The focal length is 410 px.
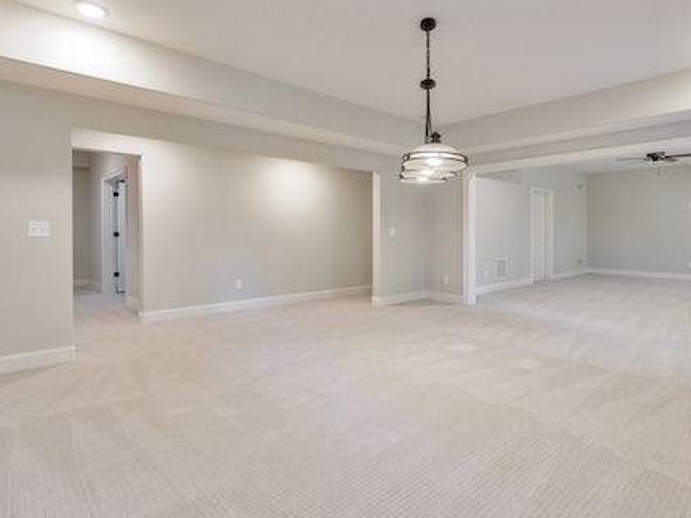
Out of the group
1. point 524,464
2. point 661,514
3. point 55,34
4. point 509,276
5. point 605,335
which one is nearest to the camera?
point 661,514

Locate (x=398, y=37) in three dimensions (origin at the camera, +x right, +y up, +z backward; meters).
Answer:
(0.45, 1.84, -3.24)

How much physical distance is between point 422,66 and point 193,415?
3.47 meters

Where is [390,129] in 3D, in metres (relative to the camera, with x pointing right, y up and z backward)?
(0.65, 1.80, -5.51)

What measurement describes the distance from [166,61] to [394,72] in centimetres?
209

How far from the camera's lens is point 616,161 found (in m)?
7.98

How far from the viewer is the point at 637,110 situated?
384cm

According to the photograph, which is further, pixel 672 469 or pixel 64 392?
pixel 64 392

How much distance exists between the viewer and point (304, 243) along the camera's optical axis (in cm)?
720

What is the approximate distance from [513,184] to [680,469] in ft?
22.8

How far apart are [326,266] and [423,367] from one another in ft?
13.7

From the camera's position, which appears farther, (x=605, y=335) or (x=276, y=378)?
(x=605, y=335)

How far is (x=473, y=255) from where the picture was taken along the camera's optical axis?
638 cm

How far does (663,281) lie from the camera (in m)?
8.29

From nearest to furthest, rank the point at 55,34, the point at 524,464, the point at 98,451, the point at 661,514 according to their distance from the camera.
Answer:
the point at 661,514
the point at 524,464
the point at 98,451
the point at 55,34

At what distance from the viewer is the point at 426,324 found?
513 cm

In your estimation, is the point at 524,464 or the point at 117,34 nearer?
the point at 524,464

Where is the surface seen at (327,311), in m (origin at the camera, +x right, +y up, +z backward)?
(-0.20, -0.75, -6.20)

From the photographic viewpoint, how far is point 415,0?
2689mm

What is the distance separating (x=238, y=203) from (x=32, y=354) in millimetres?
3214

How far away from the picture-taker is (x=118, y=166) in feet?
24.3

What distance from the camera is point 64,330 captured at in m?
4.12

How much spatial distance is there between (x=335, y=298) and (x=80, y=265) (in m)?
5.68
